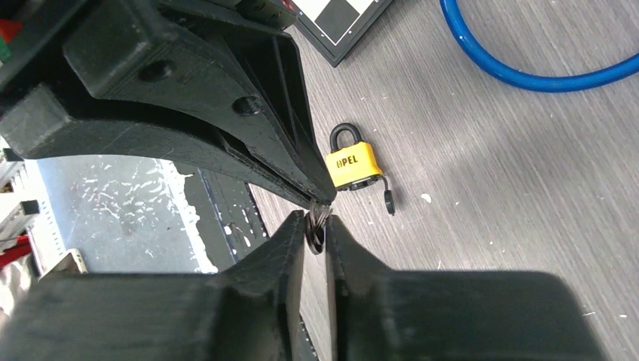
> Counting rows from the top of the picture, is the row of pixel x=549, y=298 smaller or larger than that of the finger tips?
Larger.
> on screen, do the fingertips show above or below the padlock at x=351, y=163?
Below.
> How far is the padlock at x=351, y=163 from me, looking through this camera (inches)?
Approx. 12.3 inches.
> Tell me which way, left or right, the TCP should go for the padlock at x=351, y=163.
Right.
